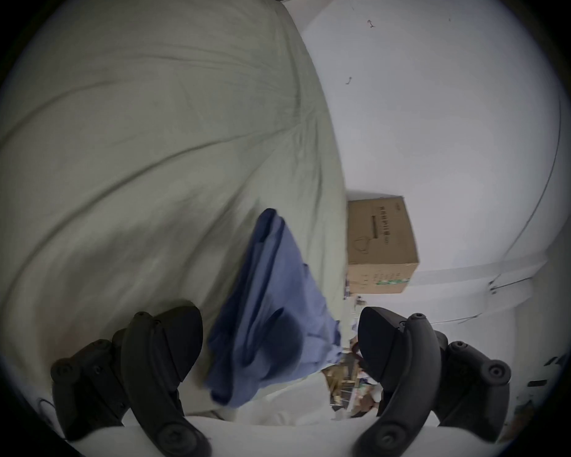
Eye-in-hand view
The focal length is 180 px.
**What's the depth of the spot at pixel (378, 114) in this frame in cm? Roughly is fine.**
82 cm, roughly.

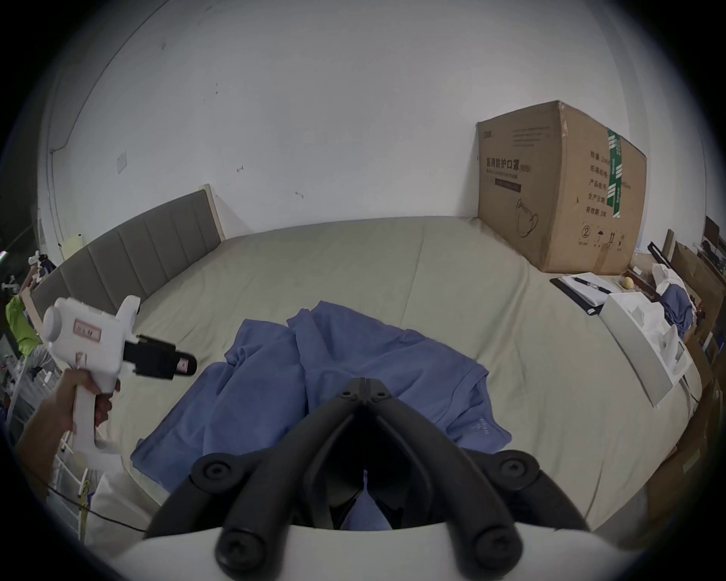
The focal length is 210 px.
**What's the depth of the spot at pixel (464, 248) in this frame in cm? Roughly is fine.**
65 cm, roughly.

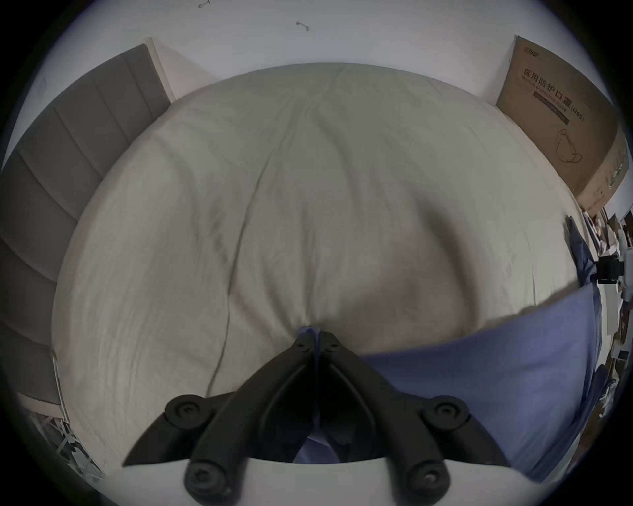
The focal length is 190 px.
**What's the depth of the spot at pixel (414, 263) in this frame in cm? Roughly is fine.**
11 cm, roughly.

